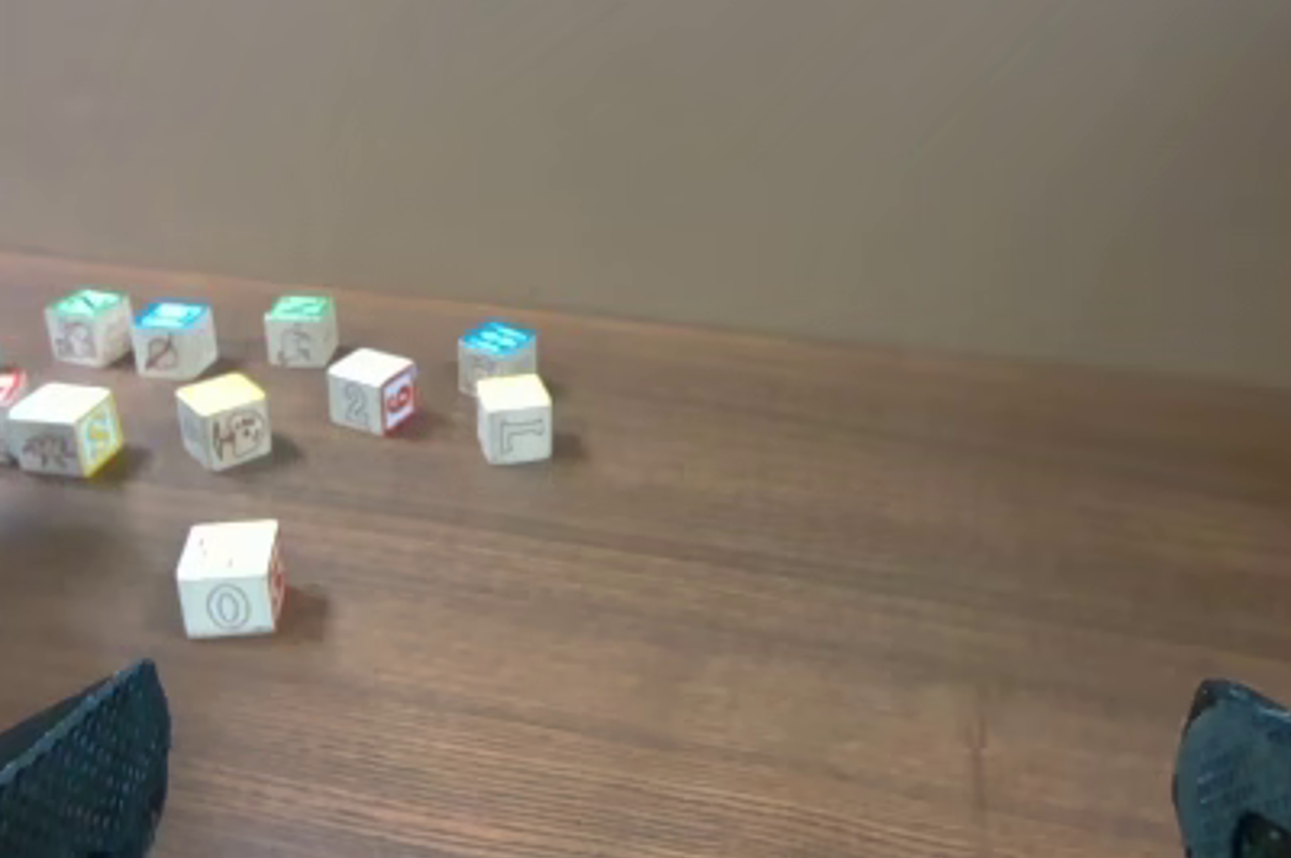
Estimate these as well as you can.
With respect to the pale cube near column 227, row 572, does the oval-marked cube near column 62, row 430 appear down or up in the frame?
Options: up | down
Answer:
up
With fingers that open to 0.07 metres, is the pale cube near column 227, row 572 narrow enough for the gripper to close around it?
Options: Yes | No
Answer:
Yes
